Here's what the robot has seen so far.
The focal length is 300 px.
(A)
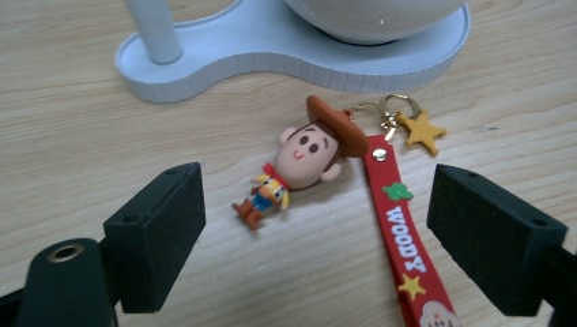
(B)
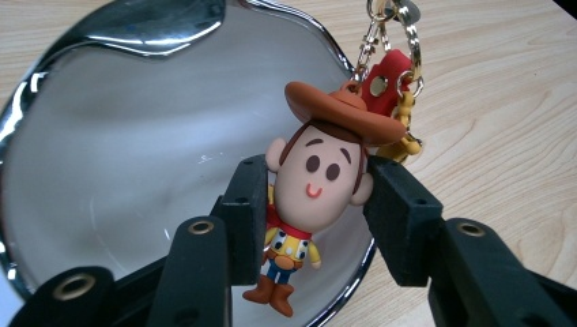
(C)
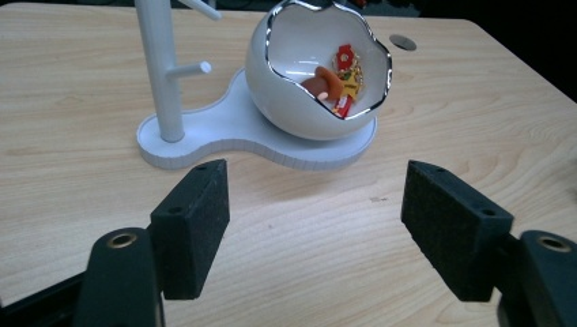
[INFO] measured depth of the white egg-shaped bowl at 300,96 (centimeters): 22.5
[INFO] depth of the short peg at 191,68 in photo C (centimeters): 18.5
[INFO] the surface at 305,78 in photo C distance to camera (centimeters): 31.6
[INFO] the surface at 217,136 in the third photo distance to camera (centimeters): 27.2
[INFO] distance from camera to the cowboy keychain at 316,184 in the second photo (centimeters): 8.7
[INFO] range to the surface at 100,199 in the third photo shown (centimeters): 22.9
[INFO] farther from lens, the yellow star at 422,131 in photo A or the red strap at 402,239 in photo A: yellow star
